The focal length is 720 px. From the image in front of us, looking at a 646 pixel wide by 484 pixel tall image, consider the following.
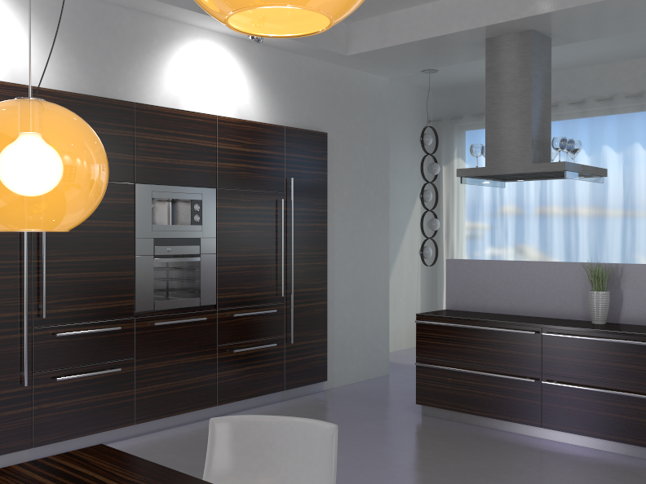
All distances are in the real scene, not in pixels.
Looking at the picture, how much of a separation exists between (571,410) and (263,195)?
3014mm

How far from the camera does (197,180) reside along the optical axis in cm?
577

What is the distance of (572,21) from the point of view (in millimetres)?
5771

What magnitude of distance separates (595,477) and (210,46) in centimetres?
428

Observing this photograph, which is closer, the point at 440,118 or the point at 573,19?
the point at 573,19

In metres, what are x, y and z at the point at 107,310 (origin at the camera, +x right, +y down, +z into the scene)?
(-1.55, 0.49, 5.15)

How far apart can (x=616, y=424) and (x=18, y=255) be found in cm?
418

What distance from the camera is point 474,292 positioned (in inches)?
247

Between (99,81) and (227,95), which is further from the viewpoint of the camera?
(227,95)

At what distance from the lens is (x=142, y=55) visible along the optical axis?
5431 millimetres

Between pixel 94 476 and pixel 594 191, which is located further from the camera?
pixel 594 191

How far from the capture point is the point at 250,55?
628cm

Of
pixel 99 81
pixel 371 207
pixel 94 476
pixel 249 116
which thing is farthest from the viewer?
pixel 371 207

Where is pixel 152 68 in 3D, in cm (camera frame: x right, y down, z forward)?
(-131, -133, 550)

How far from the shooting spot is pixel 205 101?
5897 millimetres

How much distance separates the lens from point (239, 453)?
2.80 metres

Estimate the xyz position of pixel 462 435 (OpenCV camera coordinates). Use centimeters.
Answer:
(105, 146, 550)

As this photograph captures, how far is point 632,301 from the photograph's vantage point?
5.42 m

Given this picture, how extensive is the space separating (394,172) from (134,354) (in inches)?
197

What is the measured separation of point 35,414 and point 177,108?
251 cm

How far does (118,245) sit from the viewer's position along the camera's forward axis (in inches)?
205

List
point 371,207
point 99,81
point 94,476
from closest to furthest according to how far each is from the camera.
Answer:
point 94,476
point 99,81
point 371,207

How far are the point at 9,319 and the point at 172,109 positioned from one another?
2.00 m
